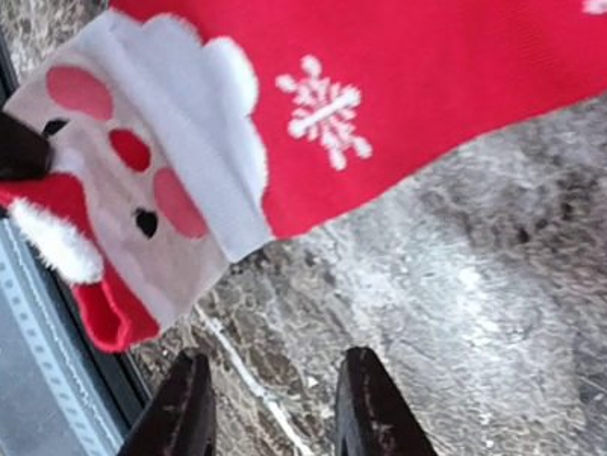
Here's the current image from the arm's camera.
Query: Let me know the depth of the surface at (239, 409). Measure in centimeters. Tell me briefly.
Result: The estimated depth of the surface at (239, 409) from the camera is 18.0 centimeters.
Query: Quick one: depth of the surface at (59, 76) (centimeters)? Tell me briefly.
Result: Seen from the camera, the surface at (59, 76) lies at a depth of 12.0 centimeters.
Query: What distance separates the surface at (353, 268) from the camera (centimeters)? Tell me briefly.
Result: The distance between the lens and the surface at (353, 268) is 12.8 centimeters.
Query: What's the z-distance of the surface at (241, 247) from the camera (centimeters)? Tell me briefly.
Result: The surface at (241, 247) lies at roughly 13.4 centimeters from the camera.
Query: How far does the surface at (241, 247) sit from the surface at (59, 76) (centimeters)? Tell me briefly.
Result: The surface at (59, 76) and the surface at (241, 247) are 6.6 centimeters apart.
